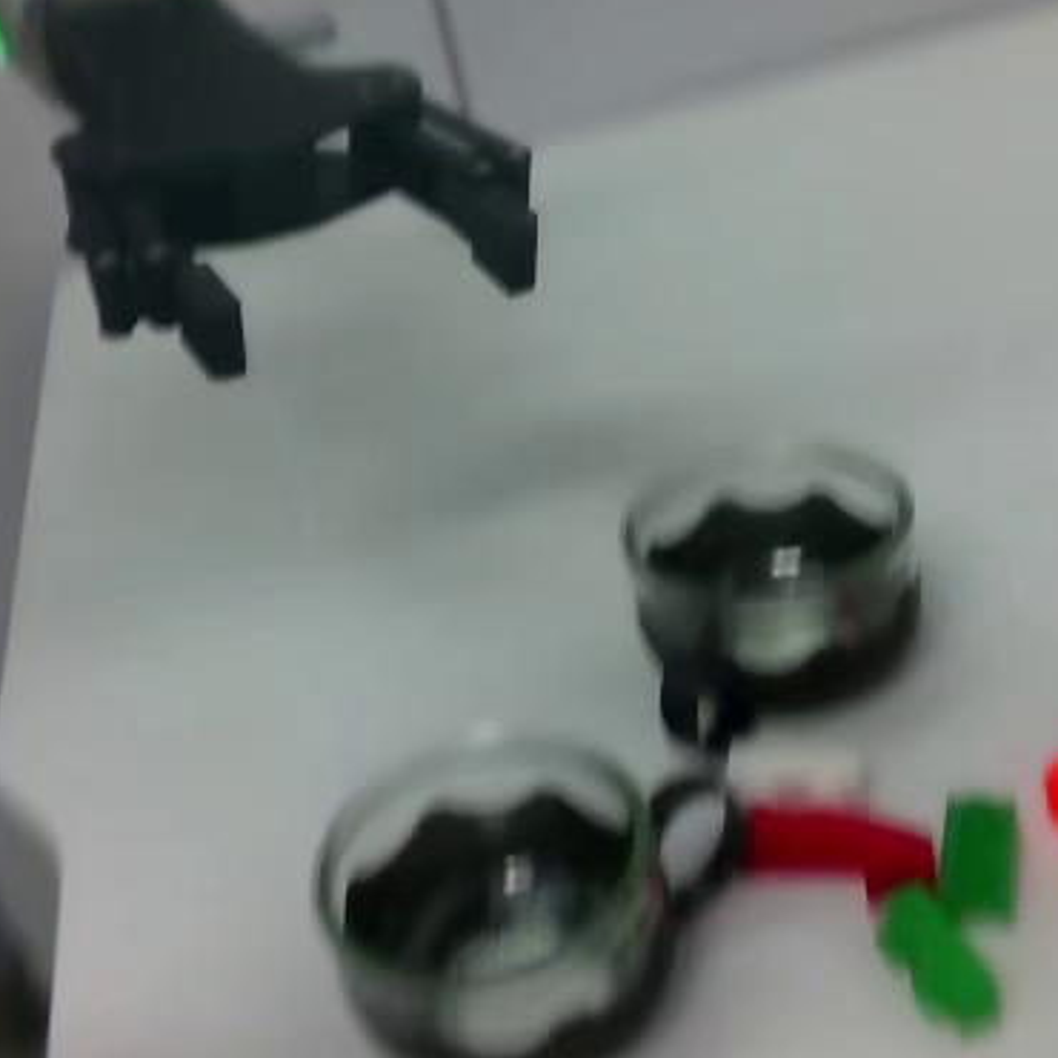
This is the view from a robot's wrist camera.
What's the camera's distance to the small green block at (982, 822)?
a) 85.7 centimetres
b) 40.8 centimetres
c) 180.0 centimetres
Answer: b) 40.8 centimetres
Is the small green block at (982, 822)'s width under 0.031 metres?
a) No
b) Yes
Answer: b) Yes
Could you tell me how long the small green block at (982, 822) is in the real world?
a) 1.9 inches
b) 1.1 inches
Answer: b) 1.1 inches
